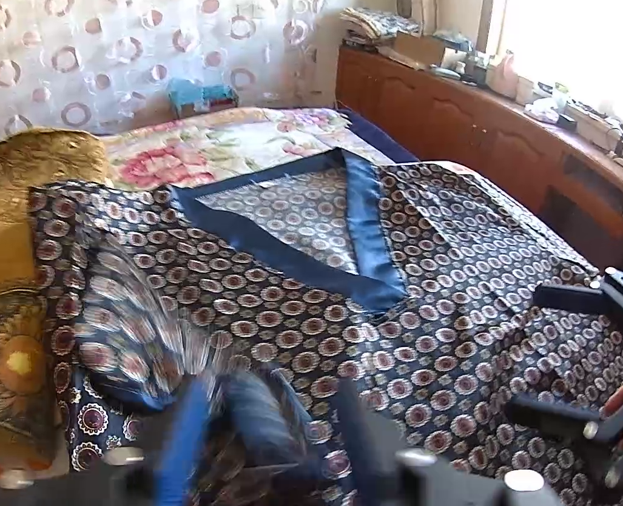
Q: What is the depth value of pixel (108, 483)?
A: 0.056 m
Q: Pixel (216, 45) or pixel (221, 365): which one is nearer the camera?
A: pixel (221, 365)
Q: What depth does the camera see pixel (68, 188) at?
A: 0.205 m
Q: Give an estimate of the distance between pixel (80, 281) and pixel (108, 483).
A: 0.147 m
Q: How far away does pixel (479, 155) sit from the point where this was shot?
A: 1.476 m
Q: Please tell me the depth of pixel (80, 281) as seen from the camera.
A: 0.173 m
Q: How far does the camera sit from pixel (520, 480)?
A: 0.062 m
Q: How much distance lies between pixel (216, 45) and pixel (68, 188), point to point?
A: 1.872 m
